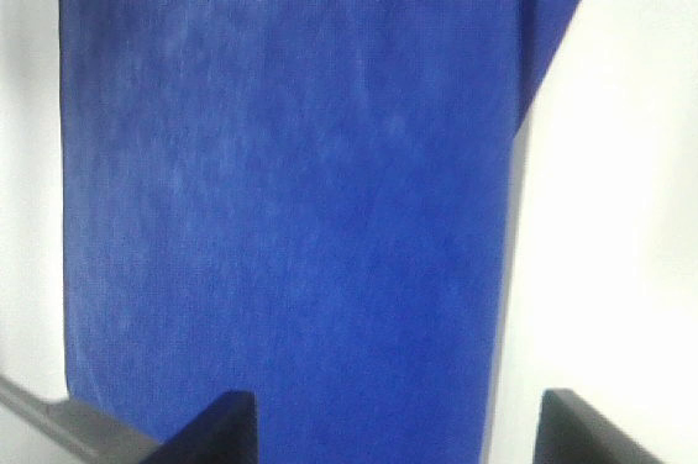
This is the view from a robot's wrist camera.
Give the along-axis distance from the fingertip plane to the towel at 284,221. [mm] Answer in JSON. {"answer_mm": 226}
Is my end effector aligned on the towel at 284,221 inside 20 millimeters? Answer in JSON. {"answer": false}
